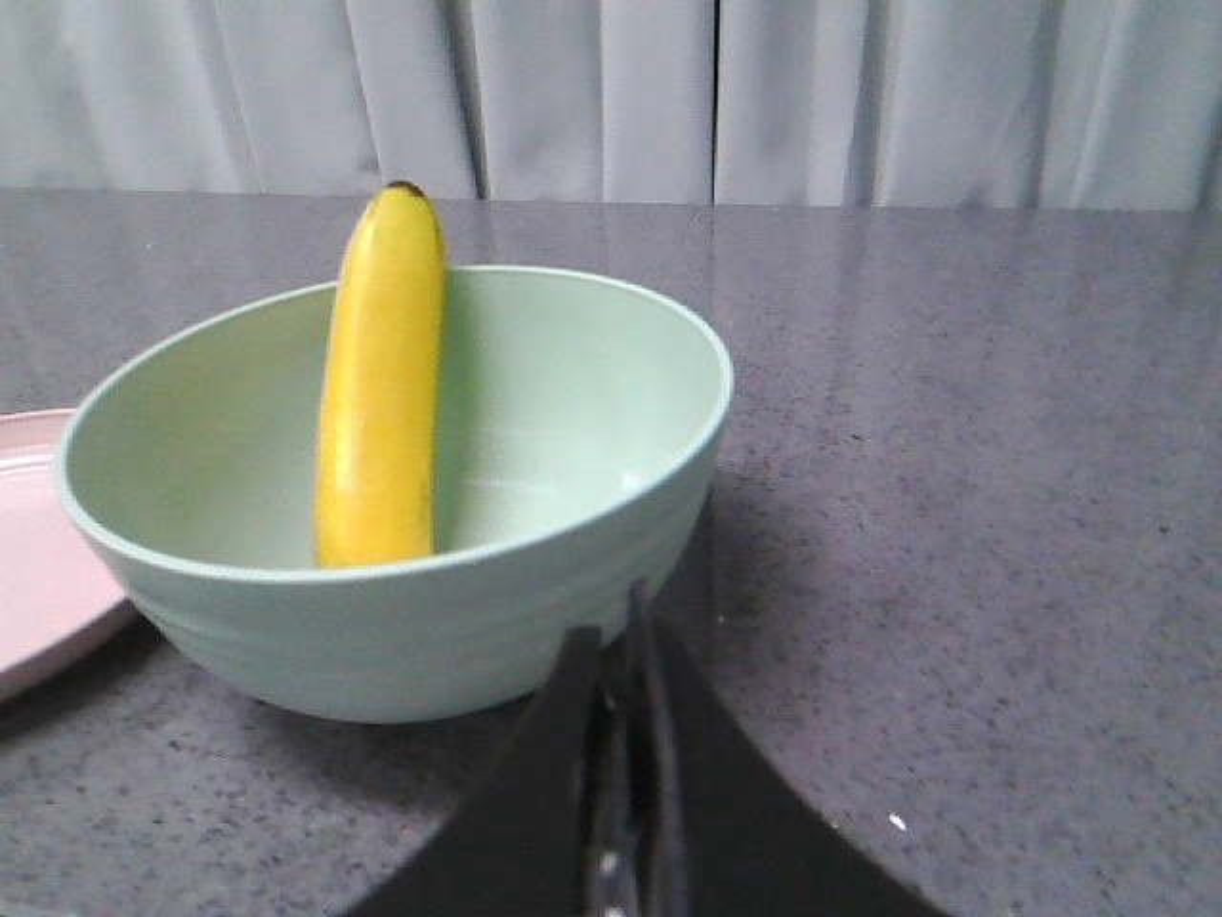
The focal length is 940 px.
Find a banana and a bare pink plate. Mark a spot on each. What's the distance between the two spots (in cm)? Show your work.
Banana: pixel (384, 348), depth ≈ 33.3 cm
Bare pink plate: pixel (62, 602), depth ≈ 35.1 cm
Gap in the image plane ≈ 15.4 cm
Depth gap = 35.1 - 33.3 = 1.8 cm
Total distance = sqrt(gap in the image plane^2 + depth gap^2) = sqrt(15.4^2 + 1.8^2) = 15.5 cm
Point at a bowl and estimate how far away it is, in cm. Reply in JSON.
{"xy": [583, 402], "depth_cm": 37.2}
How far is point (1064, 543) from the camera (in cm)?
36.2
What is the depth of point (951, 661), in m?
0.311
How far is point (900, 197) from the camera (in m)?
0.723
